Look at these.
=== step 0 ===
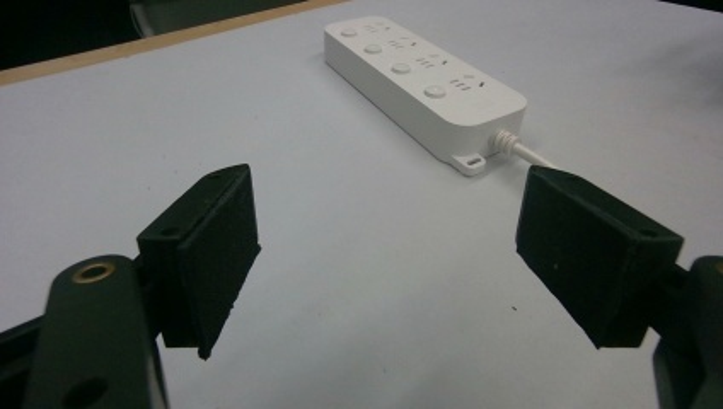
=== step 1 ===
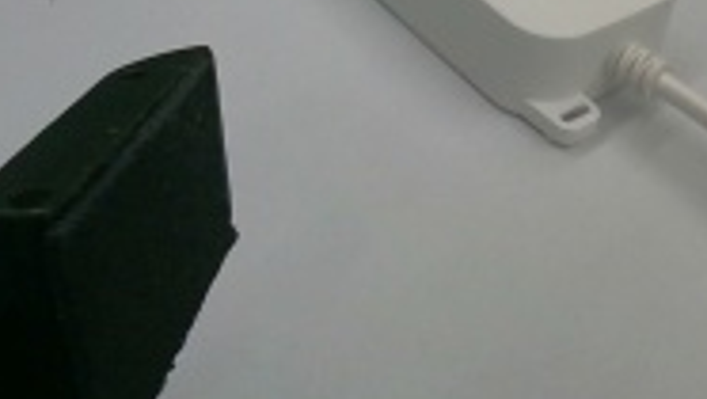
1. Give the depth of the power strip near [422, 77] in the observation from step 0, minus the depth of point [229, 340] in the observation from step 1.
80 mm.
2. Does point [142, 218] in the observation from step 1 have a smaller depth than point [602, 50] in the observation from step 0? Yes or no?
Yes.
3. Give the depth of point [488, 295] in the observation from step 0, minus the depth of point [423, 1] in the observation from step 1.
-79 mm.
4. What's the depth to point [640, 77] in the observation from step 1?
229 mm.
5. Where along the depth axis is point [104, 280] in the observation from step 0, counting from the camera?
66 mm.
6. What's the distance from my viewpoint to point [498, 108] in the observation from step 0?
242 mm.
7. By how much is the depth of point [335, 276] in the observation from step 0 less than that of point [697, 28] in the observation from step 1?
90 mm.
